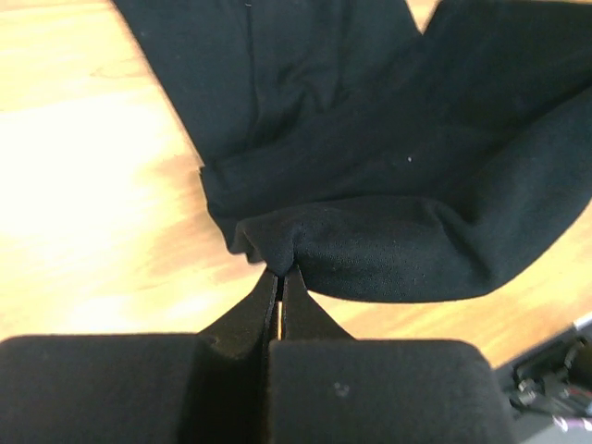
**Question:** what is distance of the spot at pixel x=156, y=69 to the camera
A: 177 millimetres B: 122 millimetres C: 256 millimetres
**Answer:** C

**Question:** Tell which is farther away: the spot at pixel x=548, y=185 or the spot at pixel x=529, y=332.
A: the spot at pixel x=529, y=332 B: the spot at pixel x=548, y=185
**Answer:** A

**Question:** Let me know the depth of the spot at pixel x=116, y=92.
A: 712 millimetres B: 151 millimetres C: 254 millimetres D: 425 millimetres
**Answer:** C

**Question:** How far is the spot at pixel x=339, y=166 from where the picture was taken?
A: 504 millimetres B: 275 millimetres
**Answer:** B

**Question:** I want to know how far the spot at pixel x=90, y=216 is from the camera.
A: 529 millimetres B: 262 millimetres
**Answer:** B

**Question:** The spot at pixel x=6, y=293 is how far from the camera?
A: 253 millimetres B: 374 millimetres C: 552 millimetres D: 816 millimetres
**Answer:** A

